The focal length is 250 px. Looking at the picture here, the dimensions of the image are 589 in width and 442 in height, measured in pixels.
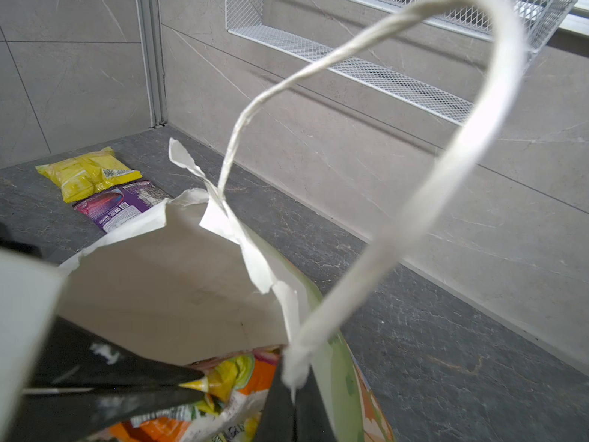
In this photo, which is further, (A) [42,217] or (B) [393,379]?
(A) [42,217]

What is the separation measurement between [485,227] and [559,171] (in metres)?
0.127

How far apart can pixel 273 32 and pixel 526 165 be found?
47.6 cm

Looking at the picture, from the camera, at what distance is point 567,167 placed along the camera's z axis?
37.1cm

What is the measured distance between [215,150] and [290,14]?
0.367m

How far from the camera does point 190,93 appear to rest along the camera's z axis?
0.696 m

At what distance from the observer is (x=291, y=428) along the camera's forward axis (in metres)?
0.060

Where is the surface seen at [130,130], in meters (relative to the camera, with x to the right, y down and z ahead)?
(-0.480, -0.249, 0.741)

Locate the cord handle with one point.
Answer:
[438, 183]

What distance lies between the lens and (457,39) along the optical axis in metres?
0.374

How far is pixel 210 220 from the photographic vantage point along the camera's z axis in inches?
6.45

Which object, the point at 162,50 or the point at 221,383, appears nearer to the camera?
the point at 221,383

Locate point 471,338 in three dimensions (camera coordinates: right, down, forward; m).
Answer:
(0.316, 0.195, 0.445)

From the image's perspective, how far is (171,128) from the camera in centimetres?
73.1

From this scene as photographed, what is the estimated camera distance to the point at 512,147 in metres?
0.394

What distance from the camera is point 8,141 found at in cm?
53.9

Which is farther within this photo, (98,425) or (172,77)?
(172,77)

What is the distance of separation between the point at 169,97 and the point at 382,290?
756 millimetres
